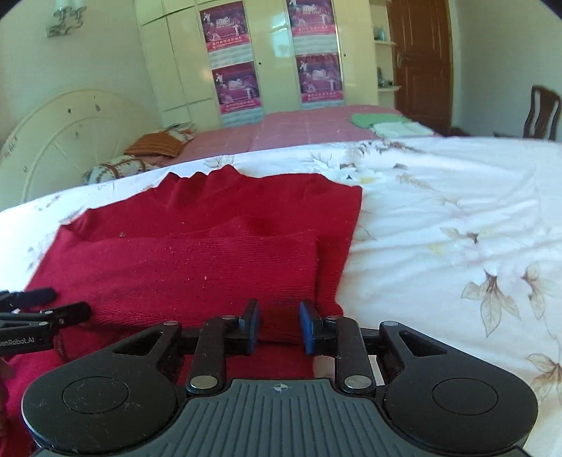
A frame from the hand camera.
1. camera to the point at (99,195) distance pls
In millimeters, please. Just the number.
398
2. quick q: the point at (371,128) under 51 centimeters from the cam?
No.
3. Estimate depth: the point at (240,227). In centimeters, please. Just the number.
22.7
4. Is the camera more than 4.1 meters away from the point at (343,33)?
No.
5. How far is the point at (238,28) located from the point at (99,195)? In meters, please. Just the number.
2.165
